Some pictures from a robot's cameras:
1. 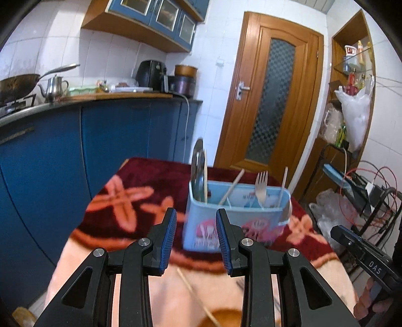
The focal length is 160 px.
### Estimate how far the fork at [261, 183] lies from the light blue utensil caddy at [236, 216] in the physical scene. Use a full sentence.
Measured in 3D, the distance from the light blue utensil caddy at [236, 216] to the fork at [261, 183] is 9.0 cm.

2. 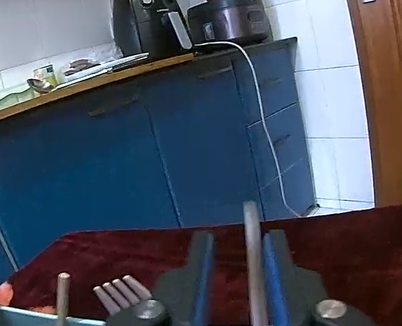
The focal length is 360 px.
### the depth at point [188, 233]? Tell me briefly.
Looking through the camera, point [188, 233] is about 44.4 cm away.

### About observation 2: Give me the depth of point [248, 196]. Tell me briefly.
Point [248, 196] sits 124.5 cm from the camera.

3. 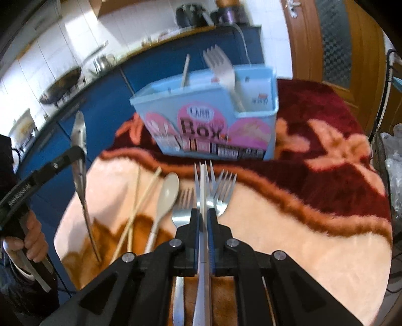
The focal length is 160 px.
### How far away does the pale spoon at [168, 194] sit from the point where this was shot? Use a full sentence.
In camera coordinates, the pale spoon at [168, 194] has a depth of 18.9 cm.

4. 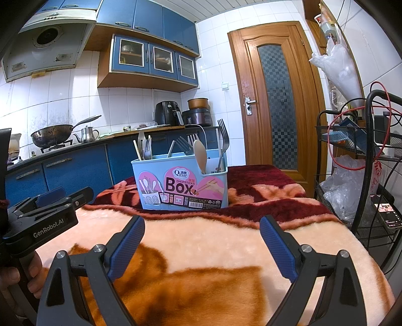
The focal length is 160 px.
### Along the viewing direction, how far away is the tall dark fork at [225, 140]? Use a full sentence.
The depth at the tall dark fork at [225, 140] is 29.4 cm.

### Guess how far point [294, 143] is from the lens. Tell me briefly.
The depth of point [294, 143] is 123.2 cm.

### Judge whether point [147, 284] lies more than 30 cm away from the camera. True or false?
false

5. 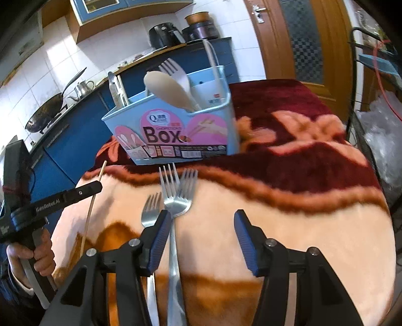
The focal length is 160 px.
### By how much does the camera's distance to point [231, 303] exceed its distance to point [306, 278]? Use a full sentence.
The front-to-back separation from point [306, 278] back to point [231, 303] is 3.7 cm.

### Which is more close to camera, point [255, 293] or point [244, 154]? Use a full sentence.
Of point [255, 293] and point [244, 154], nearest the camera position is point [255, 293].

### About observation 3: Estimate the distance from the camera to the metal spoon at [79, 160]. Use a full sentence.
From the lens, the metal spoon at [79, 160] is about 14.2 cm away.

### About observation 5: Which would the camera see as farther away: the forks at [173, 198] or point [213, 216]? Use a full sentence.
As for the forks at [173, 198] and point [213, 216], the farther away is the forks at [173, 198].

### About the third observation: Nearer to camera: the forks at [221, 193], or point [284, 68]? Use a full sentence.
Between point [284, 68] and the forks at [221, 193], the nearer to the camera turns out to be the forks at [221, 193].

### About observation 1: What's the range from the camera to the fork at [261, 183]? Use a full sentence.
The z-distance from the camera to the fork at [261, 183] is 26.0 cm.

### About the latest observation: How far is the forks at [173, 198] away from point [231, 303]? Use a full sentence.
The direct distance between the forks at [173, 198] and point [231, 303] works out to 12.5 cm.

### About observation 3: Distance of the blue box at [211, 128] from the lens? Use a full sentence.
The image puts the blue box at [211, 128] at a depth of 17.4 cm.

